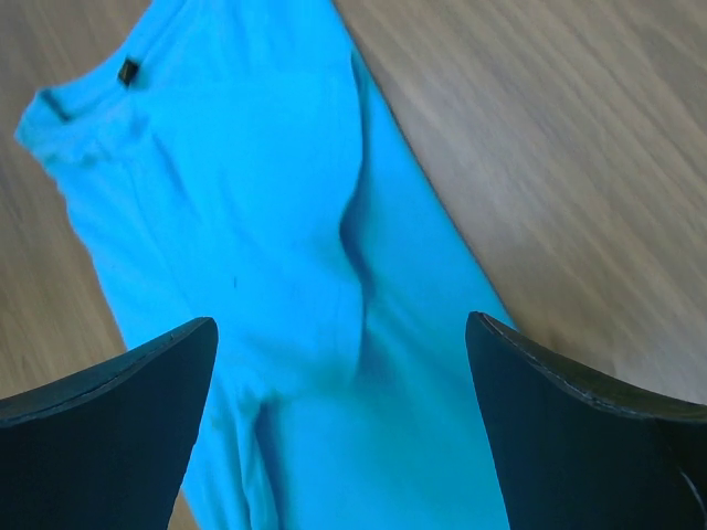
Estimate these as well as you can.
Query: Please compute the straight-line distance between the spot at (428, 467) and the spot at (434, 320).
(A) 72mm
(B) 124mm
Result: A
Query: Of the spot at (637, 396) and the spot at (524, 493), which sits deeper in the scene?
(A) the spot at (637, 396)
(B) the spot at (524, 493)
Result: B
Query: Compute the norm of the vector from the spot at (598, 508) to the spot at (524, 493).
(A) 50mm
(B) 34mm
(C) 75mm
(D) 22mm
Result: B
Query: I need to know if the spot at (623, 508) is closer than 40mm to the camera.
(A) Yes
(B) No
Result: B
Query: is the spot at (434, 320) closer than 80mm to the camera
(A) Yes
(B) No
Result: B
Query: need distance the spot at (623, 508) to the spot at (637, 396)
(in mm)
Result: 21mm
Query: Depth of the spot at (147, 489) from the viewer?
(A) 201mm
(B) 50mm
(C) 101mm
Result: C
